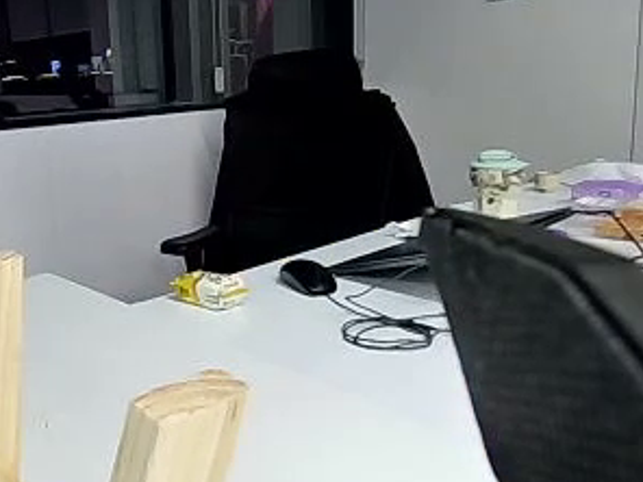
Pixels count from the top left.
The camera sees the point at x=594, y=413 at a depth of 7.2 cm.
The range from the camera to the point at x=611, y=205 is 130.9 cm.
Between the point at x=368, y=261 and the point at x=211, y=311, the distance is 26.9 cm.
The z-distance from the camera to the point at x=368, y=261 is 103.3 cm.
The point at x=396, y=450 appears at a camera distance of 59.3 cm.
